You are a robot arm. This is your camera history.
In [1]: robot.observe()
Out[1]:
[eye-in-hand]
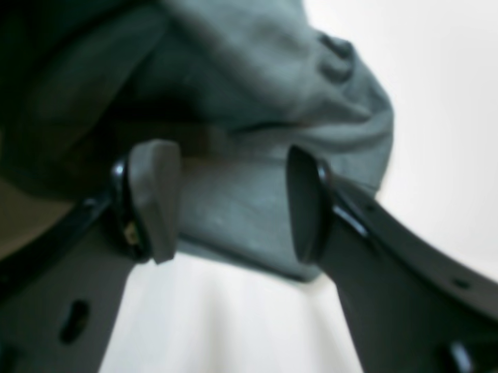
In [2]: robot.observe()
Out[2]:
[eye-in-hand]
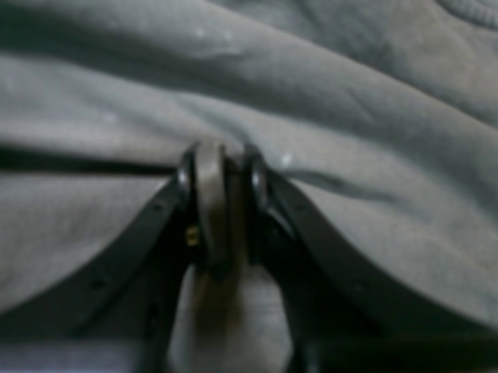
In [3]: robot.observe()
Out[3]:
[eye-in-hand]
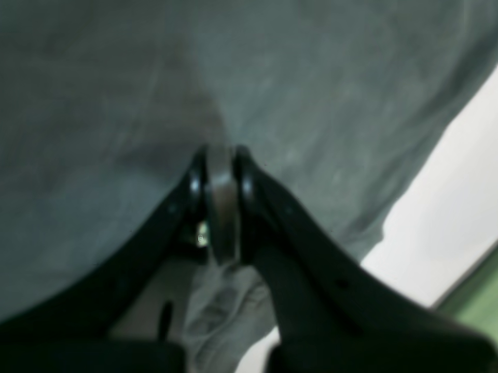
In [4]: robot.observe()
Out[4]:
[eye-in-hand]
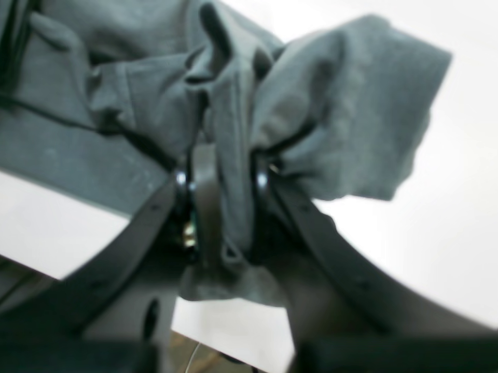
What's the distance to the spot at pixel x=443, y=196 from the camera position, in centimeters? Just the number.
25.1
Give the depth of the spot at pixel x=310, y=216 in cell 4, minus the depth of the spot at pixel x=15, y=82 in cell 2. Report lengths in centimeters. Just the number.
-3.0
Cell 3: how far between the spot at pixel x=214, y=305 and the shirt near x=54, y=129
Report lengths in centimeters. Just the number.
10.8
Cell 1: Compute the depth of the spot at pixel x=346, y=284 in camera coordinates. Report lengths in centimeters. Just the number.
8.1
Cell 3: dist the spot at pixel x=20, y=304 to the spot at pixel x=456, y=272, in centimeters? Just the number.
27.5
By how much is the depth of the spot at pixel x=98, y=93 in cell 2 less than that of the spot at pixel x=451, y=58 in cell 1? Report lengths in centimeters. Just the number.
11.5
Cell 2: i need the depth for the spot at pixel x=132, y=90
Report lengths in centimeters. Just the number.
11.8
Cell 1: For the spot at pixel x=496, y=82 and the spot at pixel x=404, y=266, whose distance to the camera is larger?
spot at pixel x=496, y=82
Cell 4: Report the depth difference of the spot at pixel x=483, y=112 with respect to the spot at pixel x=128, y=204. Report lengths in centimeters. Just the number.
7.3
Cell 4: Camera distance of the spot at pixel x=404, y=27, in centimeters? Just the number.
21.1
